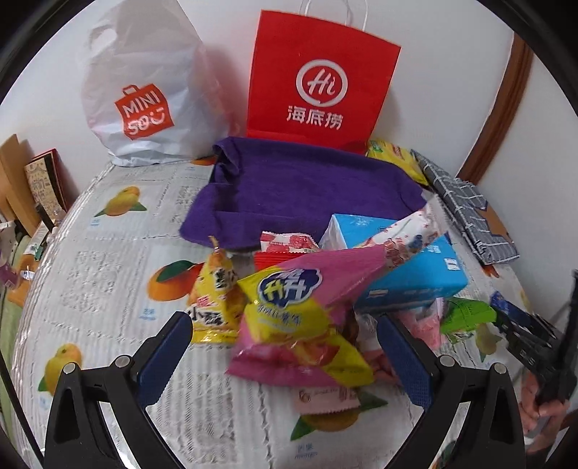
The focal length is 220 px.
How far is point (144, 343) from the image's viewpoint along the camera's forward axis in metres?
0.072

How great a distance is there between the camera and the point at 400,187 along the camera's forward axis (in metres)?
0.360

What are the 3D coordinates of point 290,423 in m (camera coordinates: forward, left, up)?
(0.127, -0.004, -0.128)

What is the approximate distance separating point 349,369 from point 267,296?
67mm

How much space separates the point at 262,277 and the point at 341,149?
0.332 m

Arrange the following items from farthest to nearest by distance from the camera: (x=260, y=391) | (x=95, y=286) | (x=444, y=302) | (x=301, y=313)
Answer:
(x=444, y=302) > (x=95, y=286) > (x=260, y=391) > (x=301, y=313)

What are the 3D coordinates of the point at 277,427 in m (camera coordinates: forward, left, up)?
(0.124, 0.006, -0.129)

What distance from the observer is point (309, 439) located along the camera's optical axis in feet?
0.387

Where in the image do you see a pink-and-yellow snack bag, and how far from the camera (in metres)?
[300,318], 0.105 metres

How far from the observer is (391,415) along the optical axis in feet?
0.442

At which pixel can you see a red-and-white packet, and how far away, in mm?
[285,245], 208 mm

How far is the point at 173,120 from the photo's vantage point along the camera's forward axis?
26.3cm

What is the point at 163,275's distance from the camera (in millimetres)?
196

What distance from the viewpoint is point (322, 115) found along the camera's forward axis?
323 millimetres

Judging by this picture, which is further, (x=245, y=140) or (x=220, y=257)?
(x=245, y=140)

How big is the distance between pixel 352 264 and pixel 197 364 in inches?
5.47

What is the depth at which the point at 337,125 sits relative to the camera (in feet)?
1.103

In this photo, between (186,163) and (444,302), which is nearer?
(444,302)

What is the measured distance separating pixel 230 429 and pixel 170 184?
311 mm

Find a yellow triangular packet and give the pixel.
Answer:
(217,299)
